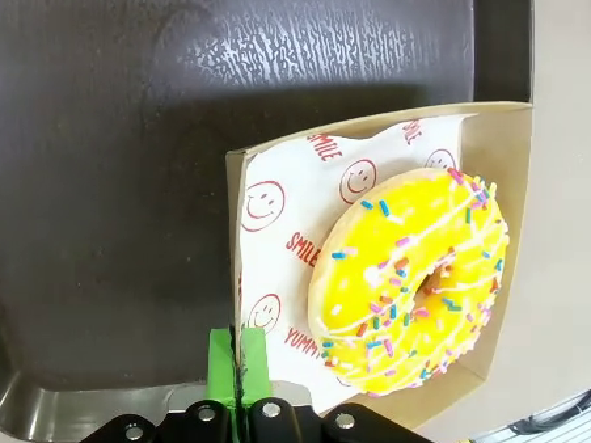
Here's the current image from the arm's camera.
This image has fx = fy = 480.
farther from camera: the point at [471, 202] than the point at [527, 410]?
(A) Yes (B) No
B
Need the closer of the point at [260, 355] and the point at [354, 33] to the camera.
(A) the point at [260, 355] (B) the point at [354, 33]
A
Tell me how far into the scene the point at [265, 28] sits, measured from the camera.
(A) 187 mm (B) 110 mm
A
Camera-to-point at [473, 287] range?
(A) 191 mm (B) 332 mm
A
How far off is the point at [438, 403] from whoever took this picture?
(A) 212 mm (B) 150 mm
A
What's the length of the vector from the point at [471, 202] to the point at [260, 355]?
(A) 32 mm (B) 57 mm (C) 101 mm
C
